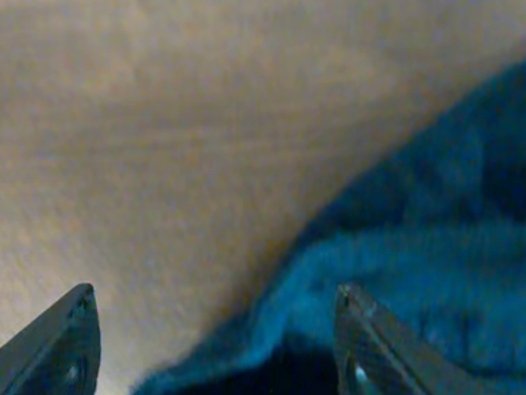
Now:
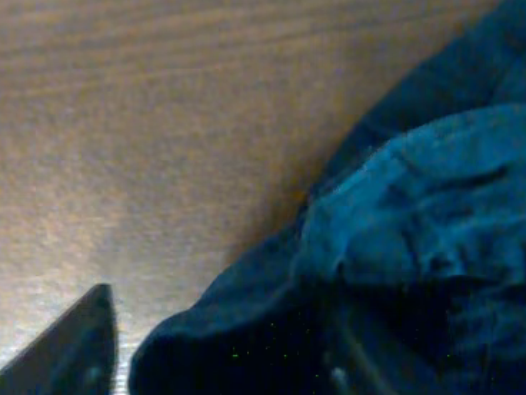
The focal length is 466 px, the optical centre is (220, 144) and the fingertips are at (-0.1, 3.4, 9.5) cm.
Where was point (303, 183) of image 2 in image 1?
[265, 275]
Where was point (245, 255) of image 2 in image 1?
[217, 330]
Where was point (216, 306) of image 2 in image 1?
[193, 364]
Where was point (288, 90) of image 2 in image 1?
[255, 194]
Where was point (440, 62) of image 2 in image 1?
[369, 178]
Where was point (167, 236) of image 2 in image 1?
[153, 317]
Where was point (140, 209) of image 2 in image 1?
[129, 291]
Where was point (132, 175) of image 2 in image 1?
[124, 261]
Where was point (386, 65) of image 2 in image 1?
[332, 177]
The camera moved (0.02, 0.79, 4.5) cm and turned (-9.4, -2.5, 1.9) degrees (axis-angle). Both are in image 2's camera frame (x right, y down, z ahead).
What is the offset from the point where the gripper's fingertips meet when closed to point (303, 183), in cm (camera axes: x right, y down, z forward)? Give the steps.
Match in image 1: (265, 275)
Lens distortion: small
Without the rotation = (265, 275) rotated by (9.4, 2.5, -1.9) degrees = (287, 194)
Shift in x = 287 - 303 = -16 px
Pixels from centre = 287 - 220 = 67 px
Depth = (focal length × move right - pixels from centre × move ahead) / shift = (466 × 0.02 - 67 × 4.5) / (-16) = (9.32 - 301.5) / (-16) = -292.18 / (-16) = 18.3 cm
Right of the camera = (x - centre x) × depth / focal length = (303 - 220) × 18.3 / 466 = 3.3 cm
Down from the camera = (y - centre y) × depth / focal length = (183 - 144) × 18.3 / 466 = 1.5 cm
Offset = (right, down, depth) - fingertips = (3.3, 1.5, 18.3) - (-0.1, 3.4, 9.5) = (3.4, -1.9, 8.8) cm
Between the fingers? no
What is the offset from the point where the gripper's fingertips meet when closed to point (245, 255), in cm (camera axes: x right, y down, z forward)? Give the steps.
Match in image 1: (217, 330)
Lens distortion: small
Without the rotation = (217, 330) rotated by (9.4, 2.5, -1.9) degrees = (242, 246)
Shift in y = 246 - 255 = -9 px, too small to triangulate
Depth by eye ≈ 17.8 cm
Right of the camera = (x - centre x) × depth / focal length = (245 - 220) × 17.8 / 466 = 1.0 cm
Down from the camera = (y - centre y) × depth / focal length = (255 - 144) × 17.8 / 466 = 4.2 cm
Offset = (right, down, depth) - fingertips = (1.0, 4.2, 17.8) - (-0.1, 3.4, 9.5) = (1.1, 0.8, 8.3) cm
Between the fingers? no
